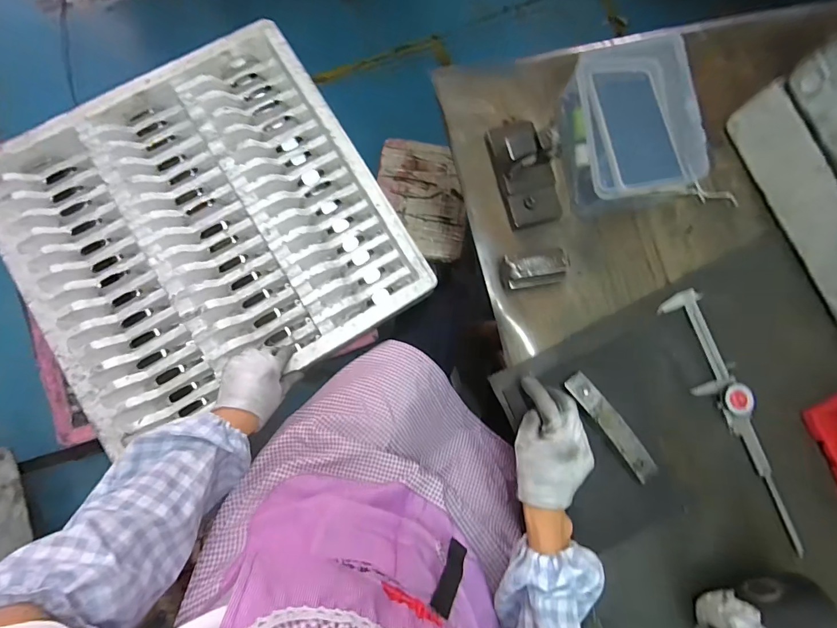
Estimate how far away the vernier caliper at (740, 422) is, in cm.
48.3
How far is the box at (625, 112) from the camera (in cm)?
48.3
